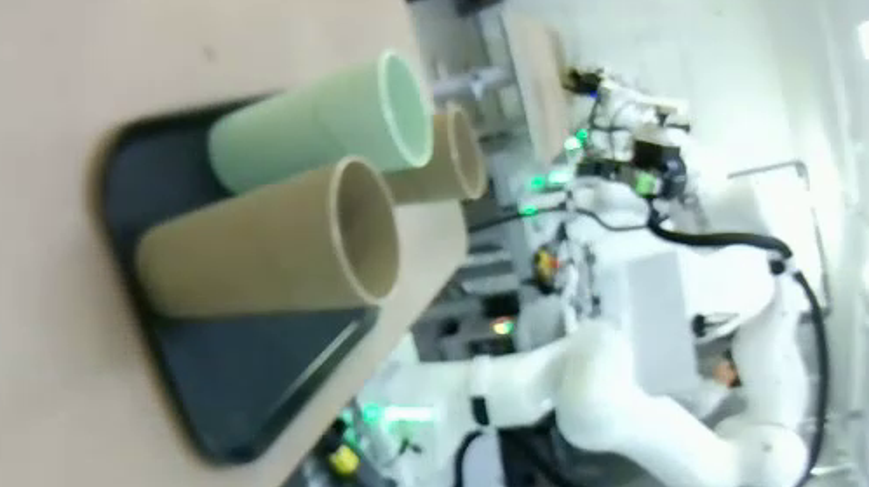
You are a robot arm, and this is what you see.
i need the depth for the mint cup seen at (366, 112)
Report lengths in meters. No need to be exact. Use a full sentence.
The distance from the camera to the mint cup seen at (366, 112) is 0.41 m.

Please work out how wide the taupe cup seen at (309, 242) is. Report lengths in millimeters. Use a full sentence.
The true width of the taupe cup seen at (309, 242) is 72 mm.

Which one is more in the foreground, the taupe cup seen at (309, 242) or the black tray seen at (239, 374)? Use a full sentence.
Of the black tray seen at (239, 374) and the taupe cup seen at (309, 242), the one nearer the lens is the taupe cup.

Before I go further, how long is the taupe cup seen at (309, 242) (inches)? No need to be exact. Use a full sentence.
In real life, the taupe cup seen at (309, 242) is about 7 in long.

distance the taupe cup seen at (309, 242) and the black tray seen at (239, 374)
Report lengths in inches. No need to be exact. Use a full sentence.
The black tray seen at (239, 374) lies at a distance from the taupe cup seen at (309, 242) of about 8 in.

